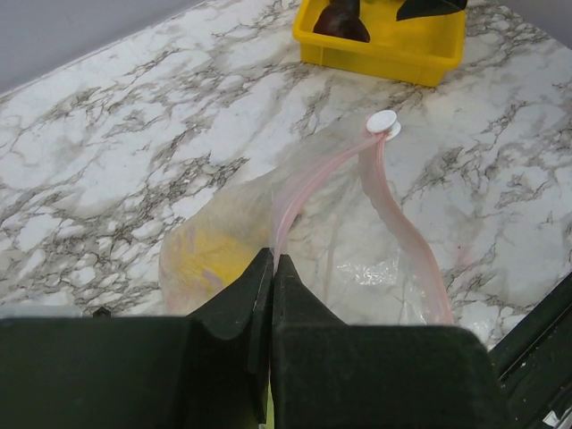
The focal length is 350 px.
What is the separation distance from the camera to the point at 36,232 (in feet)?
1.482

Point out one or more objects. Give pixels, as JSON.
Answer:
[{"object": "white slider", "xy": [382, 121]}]

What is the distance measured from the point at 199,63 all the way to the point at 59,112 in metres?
0.229

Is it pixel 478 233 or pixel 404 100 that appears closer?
pixel 478 233

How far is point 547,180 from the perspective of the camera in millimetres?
481

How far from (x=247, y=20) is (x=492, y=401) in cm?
69.3

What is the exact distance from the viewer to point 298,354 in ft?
0.101

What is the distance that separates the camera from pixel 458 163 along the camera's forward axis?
1.614 feet

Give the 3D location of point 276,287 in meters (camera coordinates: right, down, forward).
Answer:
(-0.003, 0.020, 0.102)

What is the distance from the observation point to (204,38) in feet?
1.947

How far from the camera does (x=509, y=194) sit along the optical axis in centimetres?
47.2

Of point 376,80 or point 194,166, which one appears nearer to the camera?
point 194,166

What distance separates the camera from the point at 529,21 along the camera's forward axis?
0.615 metres

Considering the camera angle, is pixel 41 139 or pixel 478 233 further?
pixel 41 139

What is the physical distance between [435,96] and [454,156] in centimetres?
11.2

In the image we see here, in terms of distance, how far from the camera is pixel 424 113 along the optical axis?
52.7 centimetres

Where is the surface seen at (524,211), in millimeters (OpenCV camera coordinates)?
(315, -10, 463)

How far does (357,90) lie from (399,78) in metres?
0.069
